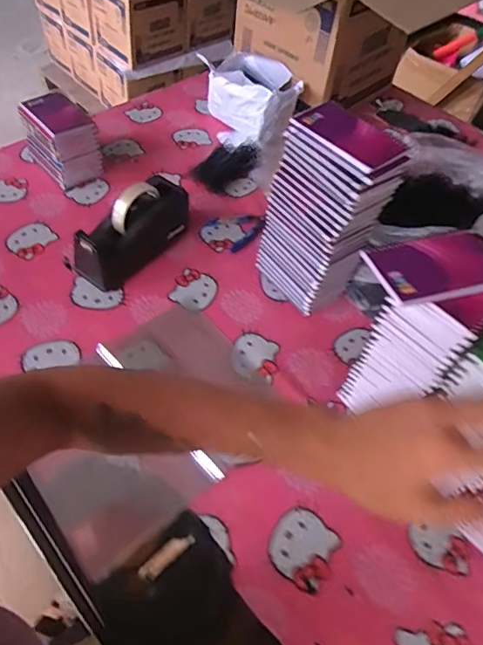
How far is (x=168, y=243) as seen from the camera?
2.761ft

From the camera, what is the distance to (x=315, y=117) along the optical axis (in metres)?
0.62

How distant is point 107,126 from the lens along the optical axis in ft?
3.45

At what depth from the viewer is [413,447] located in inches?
13.01

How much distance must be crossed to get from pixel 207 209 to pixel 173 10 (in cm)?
179.5

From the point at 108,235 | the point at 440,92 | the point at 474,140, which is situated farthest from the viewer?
the point at 440,92

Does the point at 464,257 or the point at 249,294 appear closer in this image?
the point at 464,257

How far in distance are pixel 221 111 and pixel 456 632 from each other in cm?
99.6

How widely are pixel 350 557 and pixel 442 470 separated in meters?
0.32

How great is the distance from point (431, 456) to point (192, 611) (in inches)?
14.30

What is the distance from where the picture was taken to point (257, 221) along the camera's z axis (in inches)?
35.78

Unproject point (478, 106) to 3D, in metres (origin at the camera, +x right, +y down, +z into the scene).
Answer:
(1.119, -1.027, 2.296)

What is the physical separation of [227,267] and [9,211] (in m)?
0.42

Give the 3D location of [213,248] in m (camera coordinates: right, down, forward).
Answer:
(-0.051, -0.133, 0.862)

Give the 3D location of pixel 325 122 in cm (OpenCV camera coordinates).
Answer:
(10.9, -25.9, 62.2)

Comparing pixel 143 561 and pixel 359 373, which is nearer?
pixel 143 561

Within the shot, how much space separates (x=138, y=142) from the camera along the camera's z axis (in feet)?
3.43

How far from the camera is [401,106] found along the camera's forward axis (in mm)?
1222

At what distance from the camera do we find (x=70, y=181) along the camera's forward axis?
913mm

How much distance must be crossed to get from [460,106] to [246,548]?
2398 mm

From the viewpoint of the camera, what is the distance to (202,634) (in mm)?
540

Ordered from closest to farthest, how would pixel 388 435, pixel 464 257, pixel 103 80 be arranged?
1. pixel 388 435
2. pixel 464 257
3. pixel 103 80

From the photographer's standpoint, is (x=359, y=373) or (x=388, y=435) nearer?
(x=388, y=435)
